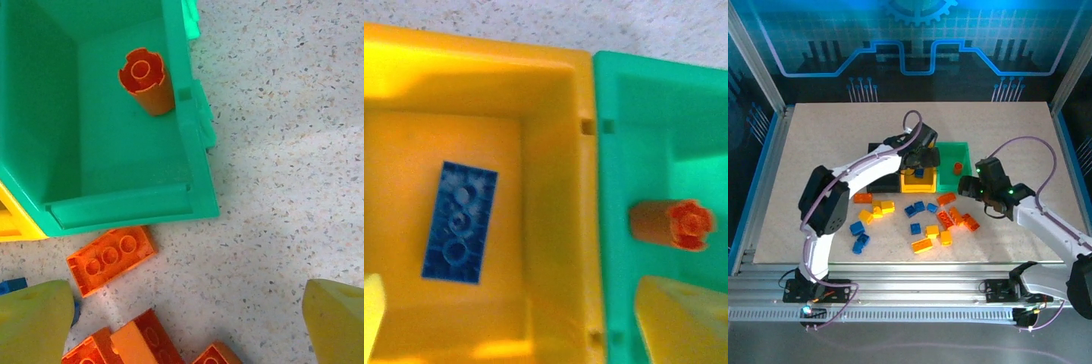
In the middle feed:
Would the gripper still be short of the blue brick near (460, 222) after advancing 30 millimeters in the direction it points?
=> yes
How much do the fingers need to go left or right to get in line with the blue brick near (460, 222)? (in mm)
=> left by 27 millimeters
